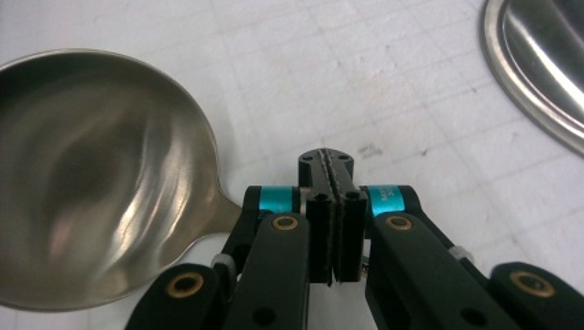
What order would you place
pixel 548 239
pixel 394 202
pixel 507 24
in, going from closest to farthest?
pixel 394 202 < pixel 548 239 < pixel 507 24

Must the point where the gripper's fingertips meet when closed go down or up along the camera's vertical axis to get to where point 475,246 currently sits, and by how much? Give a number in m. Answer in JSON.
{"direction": "down", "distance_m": 0.021}

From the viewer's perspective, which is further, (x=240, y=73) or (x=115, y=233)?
(x=240, y=73)

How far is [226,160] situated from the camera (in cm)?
12.0

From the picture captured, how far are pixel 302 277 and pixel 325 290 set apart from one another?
0.052m

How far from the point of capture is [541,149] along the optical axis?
11.4 centimetres

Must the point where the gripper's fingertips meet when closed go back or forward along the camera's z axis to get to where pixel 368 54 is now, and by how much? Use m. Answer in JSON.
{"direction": "forward", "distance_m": 0.029}

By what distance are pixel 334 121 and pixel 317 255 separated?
0.066m

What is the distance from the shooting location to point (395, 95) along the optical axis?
0.129 meters

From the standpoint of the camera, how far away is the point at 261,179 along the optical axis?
0.379 ft

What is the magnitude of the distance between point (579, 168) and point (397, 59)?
0.081m

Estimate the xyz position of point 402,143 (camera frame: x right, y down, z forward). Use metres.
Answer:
(0.044, -0.008, 0.119)

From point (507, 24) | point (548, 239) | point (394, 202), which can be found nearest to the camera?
point (394, 202)

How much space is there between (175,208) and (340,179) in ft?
0.170

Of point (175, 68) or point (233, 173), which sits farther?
point (175, 68)

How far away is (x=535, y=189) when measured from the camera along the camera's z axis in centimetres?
10.7

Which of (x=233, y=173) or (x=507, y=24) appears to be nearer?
(x=233, y=173)

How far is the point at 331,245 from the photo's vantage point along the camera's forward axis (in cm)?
7.4

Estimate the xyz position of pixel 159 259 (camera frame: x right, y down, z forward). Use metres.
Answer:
(-0.040, 0.028, 0.090)

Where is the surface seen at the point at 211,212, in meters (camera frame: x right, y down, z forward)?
(-0.027, 0.016, 0.100)

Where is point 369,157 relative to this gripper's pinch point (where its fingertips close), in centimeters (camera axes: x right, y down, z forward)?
(2.2, -0.9, 0.4)

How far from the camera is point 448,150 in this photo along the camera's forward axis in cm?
11.6

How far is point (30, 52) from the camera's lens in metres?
0.155

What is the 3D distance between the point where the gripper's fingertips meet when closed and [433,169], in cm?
4.5

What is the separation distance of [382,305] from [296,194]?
0.109ft

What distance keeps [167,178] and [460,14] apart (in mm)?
158

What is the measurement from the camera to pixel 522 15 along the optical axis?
140 millimetres
